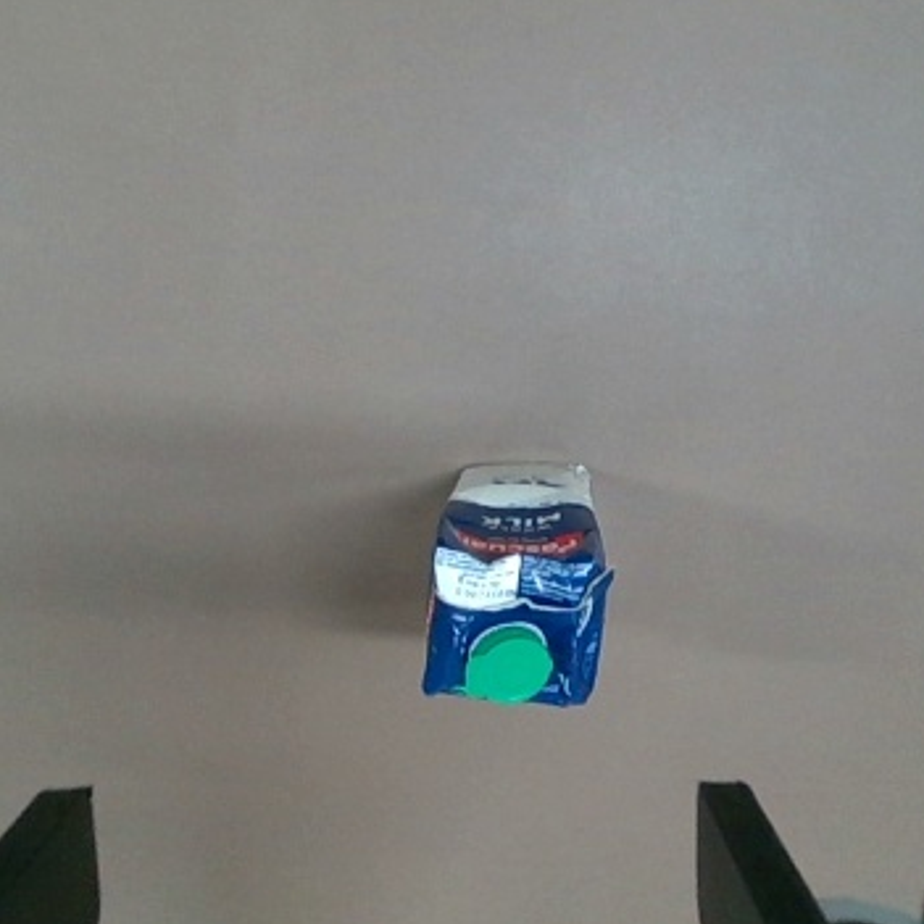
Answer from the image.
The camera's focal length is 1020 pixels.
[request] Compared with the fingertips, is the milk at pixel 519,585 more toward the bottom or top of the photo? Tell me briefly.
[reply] The milk at pixel 519,585 is closer to the top edge than the fingertips.
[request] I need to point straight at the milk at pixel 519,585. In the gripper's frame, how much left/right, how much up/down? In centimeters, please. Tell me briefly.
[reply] Shift 3.5 cm to the right and 2.8 cm down.
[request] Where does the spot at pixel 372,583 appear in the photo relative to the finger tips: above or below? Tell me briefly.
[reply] In the photo, the spot at pixel 372,583 is above the finger tips.
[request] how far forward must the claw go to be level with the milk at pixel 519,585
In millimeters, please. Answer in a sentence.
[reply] Along the tool axis, the milk at pixel 519,585 sits beyond the tool tip by 234 mm.
